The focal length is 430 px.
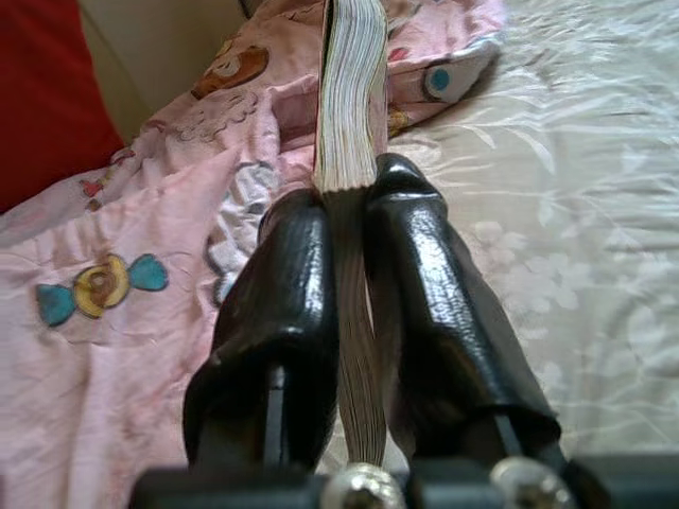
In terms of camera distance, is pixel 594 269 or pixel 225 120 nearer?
pixel 594 269

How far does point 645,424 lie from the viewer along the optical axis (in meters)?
0.292

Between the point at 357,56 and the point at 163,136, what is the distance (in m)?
0.784

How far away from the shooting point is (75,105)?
0.696 metres

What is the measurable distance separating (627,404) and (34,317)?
543mm

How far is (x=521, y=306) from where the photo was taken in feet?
1.234

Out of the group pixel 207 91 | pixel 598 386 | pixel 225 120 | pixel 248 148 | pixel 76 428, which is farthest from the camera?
pixel 207 91

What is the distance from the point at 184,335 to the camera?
1.365 ft

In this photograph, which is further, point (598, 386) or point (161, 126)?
point (161, 126)

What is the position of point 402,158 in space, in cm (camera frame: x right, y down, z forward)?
(1.4, -1.9, 8.7)

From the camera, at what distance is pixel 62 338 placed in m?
0.428

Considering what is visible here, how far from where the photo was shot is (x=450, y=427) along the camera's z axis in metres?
0.073

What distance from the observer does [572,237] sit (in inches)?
16.51

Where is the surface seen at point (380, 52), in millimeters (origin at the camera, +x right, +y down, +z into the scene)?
(12, -49, 104)

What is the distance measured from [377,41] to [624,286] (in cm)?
37.1

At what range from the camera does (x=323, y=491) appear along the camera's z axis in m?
0.051

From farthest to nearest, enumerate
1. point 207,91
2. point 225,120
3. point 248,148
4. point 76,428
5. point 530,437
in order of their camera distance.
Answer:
point 207,91
point 225,120
point 248,148
point 76,428
point 530,437

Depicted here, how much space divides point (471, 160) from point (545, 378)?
0.303 m

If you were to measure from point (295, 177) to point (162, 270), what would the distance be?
20.8 cm

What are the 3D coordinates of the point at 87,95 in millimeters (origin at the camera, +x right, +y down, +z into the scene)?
(-422, -265, 718)

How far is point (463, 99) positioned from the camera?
645 millimetres

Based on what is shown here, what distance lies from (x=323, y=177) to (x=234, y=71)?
910 millimetres

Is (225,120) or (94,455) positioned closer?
(94,455)
